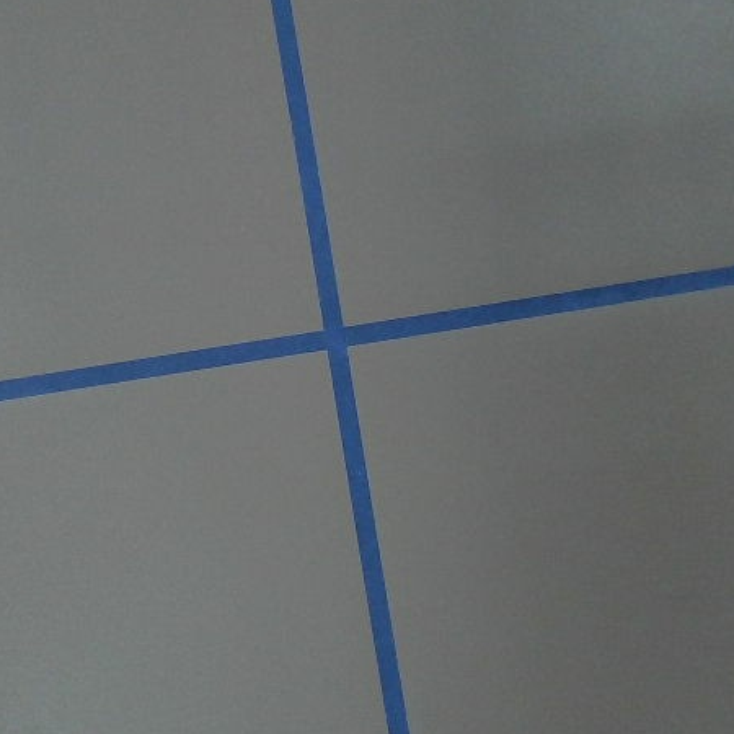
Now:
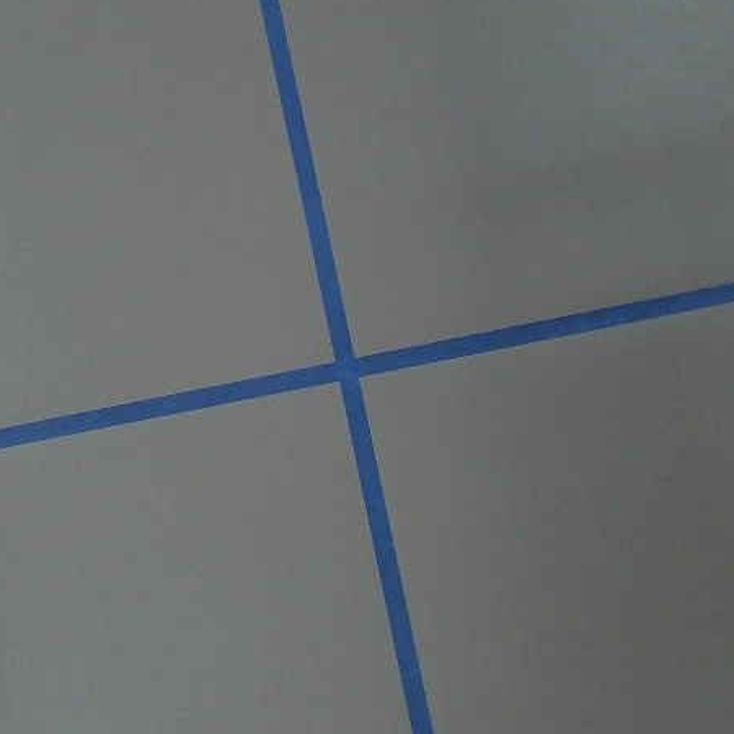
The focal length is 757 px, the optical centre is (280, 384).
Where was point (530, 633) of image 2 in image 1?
[504, 606]
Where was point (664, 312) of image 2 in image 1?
[654, 294]
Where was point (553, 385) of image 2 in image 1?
[540, 363]
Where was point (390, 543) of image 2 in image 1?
[370, 513]
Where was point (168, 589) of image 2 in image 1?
[149, 549]
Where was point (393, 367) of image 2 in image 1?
[382, 338]
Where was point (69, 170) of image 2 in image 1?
[62, 124]
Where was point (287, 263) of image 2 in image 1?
[280, 228]
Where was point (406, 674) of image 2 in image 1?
[380, 641]
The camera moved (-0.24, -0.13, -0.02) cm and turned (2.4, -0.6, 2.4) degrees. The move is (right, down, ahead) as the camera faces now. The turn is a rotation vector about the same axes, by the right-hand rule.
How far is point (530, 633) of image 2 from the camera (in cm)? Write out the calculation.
Same point in image 1: (504, 606)
Lens distortion: small
With the camera's turn undone = (504, 606) rotated by (-2.4, 0.6, -2.4) degrees = (526, 632)
Shift in x = 526 - 530 = -4 px, too small to triangulate
Depth ≈ 37.8 cm
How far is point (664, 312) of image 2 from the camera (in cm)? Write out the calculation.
Same point in image 1: (654, 294)
Lens distortion: small
With the camera's turn undone = (654, 294) rotated by (-2.4, 0.6, -2.4) degrees = (659, 310)
Shift in x = 659 - 664 = -5 px, too small to triangulate
Depth ≈ 38.9 cm
